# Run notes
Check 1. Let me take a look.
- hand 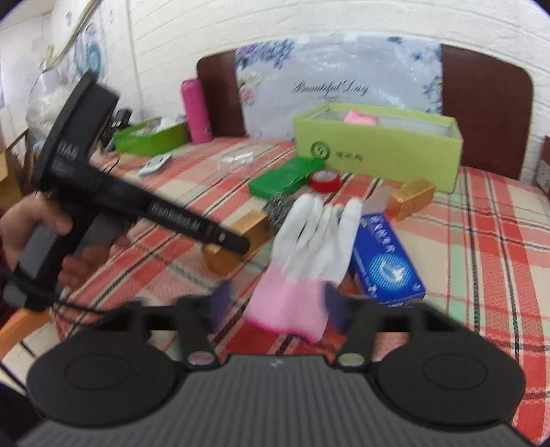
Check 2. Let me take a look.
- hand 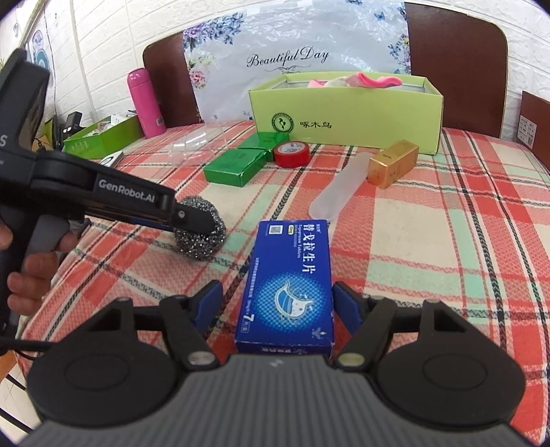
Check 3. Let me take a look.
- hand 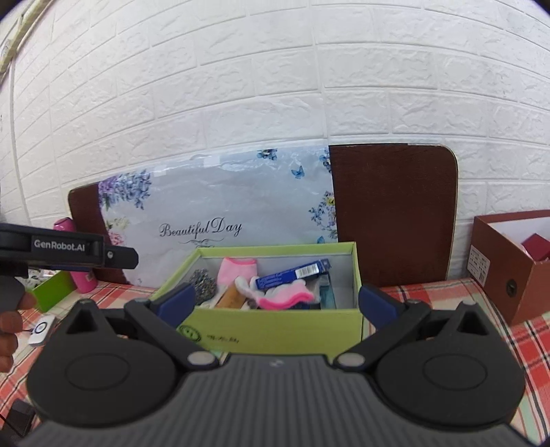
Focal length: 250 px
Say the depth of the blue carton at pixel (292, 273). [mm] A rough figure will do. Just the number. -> 369
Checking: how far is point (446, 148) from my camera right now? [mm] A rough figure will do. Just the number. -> 322
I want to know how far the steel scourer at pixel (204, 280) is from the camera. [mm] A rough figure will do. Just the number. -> 369
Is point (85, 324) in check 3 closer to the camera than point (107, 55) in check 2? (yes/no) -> Yes
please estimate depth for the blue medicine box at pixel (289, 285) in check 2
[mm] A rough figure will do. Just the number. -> 126
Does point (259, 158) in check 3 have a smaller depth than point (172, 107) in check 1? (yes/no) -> Yes
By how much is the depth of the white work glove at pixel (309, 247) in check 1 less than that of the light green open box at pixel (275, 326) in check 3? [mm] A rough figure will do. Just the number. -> 39
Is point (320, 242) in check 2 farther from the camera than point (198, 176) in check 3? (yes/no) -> No
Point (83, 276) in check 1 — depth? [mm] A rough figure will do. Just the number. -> 152
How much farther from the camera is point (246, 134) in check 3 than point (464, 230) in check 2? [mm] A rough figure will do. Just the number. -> 202
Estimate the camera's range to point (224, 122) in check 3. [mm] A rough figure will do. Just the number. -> 393
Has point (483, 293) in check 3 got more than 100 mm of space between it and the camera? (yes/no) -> Yes
